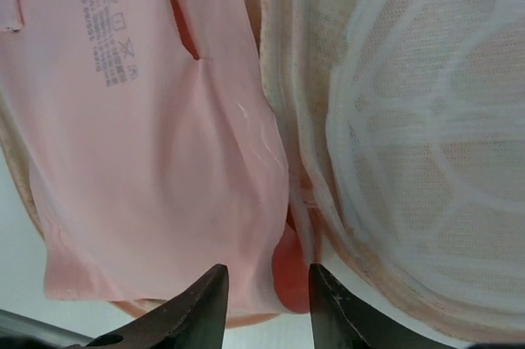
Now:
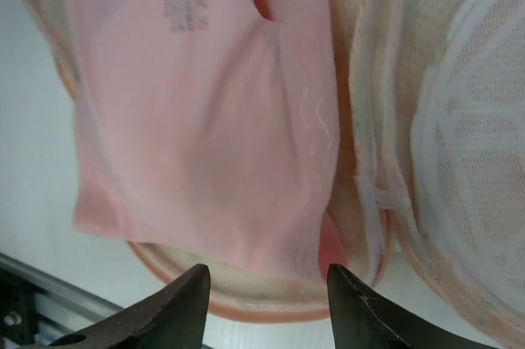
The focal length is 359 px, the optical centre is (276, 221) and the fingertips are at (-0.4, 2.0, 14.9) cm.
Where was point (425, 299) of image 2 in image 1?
[361, 291]
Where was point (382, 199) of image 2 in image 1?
[308, 198]
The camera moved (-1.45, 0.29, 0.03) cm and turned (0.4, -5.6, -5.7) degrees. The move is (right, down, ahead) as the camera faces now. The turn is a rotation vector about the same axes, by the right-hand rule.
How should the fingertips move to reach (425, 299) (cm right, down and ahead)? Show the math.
Match in image 1: (361, 291)
Lens distortion: small
Corrected for the turn = (361, 291) rotated by (-0.4, 5.6, 5.7) degrees = (391, 306)
Shift in x = 391 - 425 = -34 px
Pixels from centre = 391 - 276 = 115 px
Depth = (focal length × move right - pixels from centre × move ahead) / shift = (359 × (-1.45) - 115 × 0.03) / (-34) = (-520.55 - 3.45) / (-34) = -524 / (-34) = 15.4 cm
Right of the camera = (x - centre x) × depth / focal length = (425 - 276) × 15.4 / 359 = 6.4 cm
Down from the camera = (y - centre y) × depth / focal length = (299 - 221) × 15.4 / 359 = 3.3 cm
Offset = (right, down, depth) - fingertips = (6.4, 3.3, 15.4) - (-0.4, 2.0, 14.9) = (6.8, 1.3, 0.5) cm
Would the fingertips close on that exact spot? no
